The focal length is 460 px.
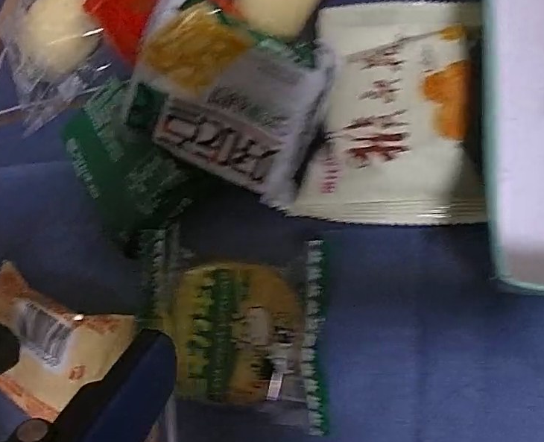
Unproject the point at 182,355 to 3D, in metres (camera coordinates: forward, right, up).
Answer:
(0.160, -0.034, -0.049)

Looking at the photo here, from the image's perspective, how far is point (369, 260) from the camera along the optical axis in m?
0.156

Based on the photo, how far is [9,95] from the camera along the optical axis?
0.275 m

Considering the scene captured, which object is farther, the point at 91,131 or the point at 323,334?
the point at 91,131

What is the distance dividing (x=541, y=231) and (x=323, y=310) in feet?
0.261

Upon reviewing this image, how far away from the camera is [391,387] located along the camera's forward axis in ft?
0.468

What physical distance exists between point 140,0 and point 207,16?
74 millimetres

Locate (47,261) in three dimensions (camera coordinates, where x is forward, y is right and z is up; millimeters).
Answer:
(218, -118, -22)

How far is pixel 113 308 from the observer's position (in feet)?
0.638

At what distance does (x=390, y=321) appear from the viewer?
14.8cm

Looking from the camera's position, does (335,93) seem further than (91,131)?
No

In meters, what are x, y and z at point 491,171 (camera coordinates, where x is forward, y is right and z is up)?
(0.119, 0.062, 0.014)

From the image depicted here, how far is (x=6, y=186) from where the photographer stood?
0.249m

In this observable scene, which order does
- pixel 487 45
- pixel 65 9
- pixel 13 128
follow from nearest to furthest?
pixel 487 45 < pixel 65 9 < pixel 13 128

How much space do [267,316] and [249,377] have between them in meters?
0.023

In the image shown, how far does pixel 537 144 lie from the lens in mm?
139

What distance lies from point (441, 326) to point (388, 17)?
0.388 ft

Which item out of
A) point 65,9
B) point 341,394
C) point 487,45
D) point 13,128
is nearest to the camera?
point 487,45

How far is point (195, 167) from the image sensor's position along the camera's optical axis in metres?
0.167

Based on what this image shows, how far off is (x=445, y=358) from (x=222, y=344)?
0.076 meters

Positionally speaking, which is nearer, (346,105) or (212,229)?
(346,105)

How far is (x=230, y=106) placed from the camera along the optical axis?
147mm

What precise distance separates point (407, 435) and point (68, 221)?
0.182 metres
